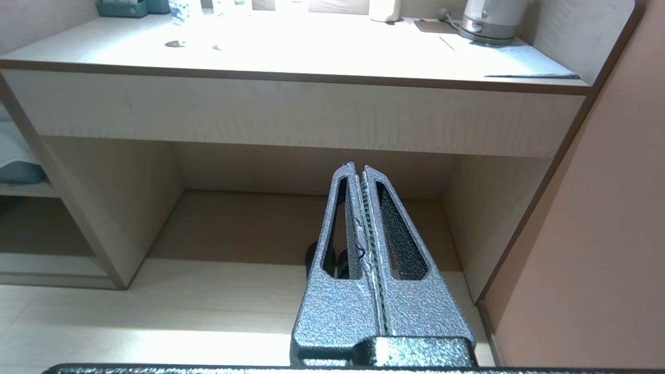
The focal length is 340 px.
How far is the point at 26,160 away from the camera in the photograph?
2.709ft

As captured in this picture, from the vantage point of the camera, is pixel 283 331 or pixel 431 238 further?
pixel 431 238

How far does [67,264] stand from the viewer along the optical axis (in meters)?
1.100

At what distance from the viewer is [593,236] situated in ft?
2.067

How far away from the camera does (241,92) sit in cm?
66.2

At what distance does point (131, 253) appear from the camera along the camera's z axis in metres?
1.127

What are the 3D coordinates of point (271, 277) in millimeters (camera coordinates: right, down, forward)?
(-216, 316, 1174)

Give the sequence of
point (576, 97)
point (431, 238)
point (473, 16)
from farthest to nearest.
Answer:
point (431, 238)
point (473, 16)
point (576, 97)

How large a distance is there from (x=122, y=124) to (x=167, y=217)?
723 mm

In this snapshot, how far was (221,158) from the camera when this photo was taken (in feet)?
4.586

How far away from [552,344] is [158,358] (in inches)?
39.67

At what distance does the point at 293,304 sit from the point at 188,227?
563mm

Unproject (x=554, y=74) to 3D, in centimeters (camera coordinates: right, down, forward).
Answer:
(44.4, -22.8, 66.6)

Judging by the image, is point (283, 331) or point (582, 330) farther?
point (283, 331)

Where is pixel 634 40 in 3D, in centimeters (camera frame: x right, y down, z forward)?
(50.5, -24.6, 55.5)

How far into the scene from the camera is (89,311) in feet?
3.460

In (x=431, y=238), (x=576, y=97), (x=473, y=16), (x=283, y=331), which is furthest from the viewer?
(x=431, y=238)

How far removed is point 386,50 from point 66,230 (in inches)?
50.11

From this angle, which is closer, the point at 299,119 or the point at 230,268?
the point at 299,119

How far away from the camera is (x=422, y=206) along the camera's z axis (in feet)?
4.812

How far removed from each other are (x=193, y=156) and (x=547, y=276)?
4.249ft

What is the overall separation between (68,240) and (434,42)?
135.4 centimetres

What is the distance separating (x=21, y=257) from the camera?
111.8 cm
